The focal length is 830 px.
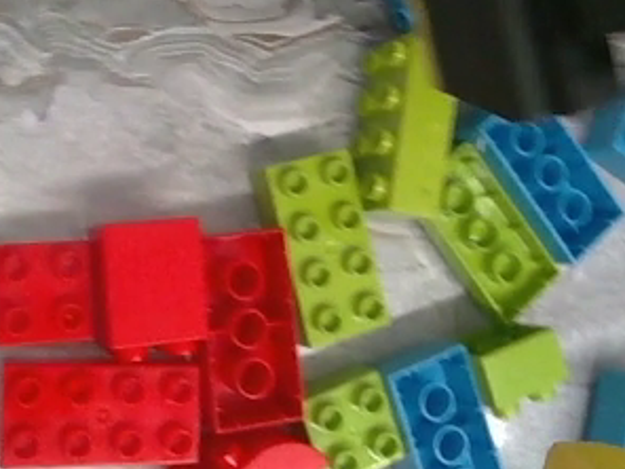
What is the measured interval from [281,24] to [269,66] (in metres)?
0.017

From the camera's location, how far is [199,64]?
29.3 cm

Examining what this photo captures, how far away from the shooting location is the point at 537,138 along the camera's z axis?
0.323 metres

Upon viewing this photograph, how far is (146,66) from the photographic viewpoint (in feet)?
0.936

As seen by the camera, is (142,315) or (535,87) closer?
(535,87)

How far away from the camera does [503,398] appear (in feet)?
0.994

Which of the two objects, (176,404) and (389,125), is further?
(389,125)

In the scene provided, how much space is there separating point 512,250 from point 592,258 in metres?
0.050

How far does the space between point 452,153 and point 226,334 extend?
0.361 ft

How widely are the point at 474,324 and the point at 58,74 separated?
0.601 feet

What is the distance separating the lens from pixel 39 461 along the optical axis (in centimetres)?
25.0

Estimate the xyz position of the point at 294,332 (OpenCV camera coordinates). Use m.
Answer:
(-0.007, 0.032, 0.281)

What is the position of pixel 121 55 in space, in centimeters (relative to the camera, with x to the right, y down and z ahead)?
(-6.7, -6.3, 28.1)

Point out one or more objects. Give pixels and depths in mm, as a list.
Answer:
- greens (332, 244): 290 mm
- blues (459, 442): 309 mm
- reds (134, 355): 260 mm

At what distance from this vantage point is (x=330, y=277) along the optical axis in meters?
0.287

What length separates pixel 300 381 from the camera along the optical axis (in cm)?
28.1

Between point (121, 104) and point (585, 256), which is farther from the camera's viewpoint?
point (585, 256)

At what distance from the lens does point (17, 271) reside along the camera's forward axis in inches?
9.74
